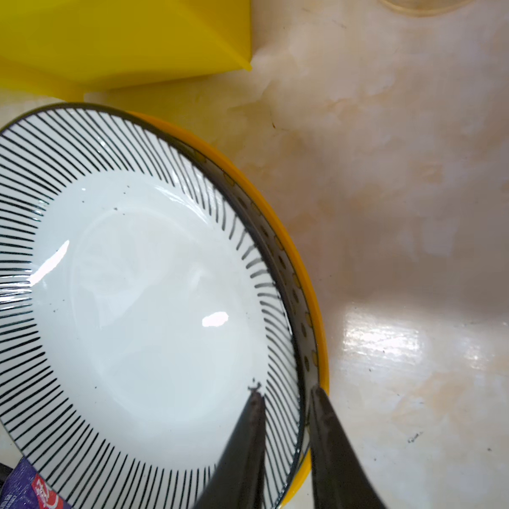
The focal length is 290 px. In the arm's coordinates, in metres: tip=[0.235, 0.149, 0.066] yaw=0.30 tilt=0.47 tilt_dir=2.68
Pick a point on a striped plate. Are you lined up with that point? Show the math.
Striped plate: pixel (137, 287)
Spot straight below the gripper: (293, 382)
Offset right in the picture ≈ -0.093 m
Offset up in the picture ≈ 0.019 m
Picture right, in the arm's axes = (cos(yaw), sin(yaw)) = (cos(0.30), sin(0.30)) = (0.955, 0.296)
Picture up, in the arm's axes = (-sin(yaw), cos(yaw)) = (-0.296, 0.955)
Move = offset right × picture right + offset up × picture up = -0.093 × (0.955, 0.296) + 0.019 × (-0.296, 0.955) = (-0.094, -0.009) m
Goal = tip + move = (0.235, 0.149) + (-0.094, -0.009) = (0.141, 0.140) m
Distance to move = √((-0.094)² + (-0.009)²) = 0.094 m
Lined up (within 0.02 m)? 0.094 ≥ 0.02, so no
